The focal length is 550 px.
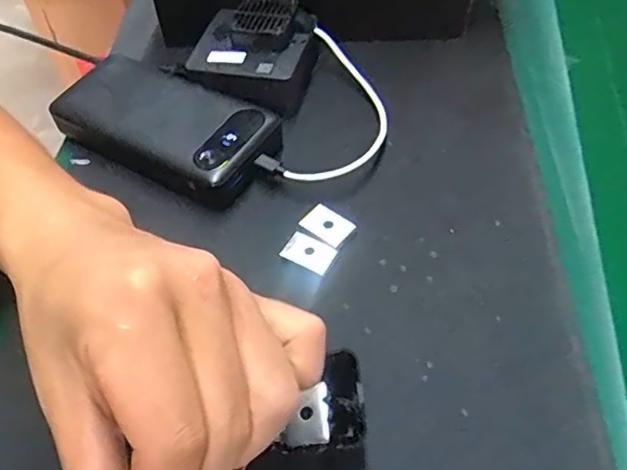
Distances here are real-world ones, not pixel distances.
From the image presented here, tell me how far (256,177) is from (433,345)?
0.15 metres

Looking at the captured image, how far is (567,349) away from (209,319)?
198 mm

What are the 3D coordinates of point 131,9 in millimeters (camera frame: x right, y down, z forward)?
(-158, -194, 483)

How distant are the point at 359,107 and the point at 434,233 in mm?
115

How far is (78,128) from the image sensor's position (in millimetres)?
371

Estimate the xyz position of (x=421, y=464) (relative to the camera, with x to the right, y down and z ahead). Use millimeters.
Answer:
(48, 103, 249)

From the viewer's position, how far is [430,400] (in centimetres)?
26.9

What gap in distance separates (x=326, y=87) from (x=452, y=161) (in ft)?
0.35

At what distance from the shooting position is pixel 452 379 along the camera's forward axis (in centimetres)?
27.4

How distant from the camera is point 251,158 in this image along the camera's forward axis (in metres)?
0.35

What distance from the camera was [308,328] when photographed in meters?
0.19

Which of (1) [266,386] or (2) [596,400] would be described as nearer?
(1) [266,386]

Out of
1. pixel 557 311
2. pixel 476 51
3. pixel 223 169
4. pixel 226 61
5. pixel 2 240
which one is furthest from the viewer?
pixel 476 51

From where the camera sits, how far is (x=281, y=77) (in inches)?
14.86

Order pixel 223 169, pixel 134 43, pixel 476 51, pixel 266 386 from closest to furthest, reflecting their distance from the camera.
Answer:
pixel 266 386, pixel 223 169, pixel 476 51, pixel 134 43

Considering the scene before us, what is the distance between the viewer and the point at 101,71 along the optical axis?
0.40m

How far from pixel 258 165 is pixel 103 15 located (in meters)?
0.85

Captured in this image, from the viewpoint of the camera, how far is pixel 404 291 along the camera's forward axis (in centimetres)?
30.6

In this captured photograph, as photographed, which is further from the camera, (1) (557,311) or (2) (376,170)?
(2) (376,170)

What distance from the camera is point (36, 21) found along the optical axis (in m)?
1.05

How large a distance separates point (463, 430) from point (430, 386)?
0.081ft

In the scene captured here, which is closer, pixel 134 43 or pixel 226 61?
pixel 226 61

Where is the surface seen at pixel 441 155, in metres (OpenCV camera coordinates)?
(0.079, -0.049, 0.370)
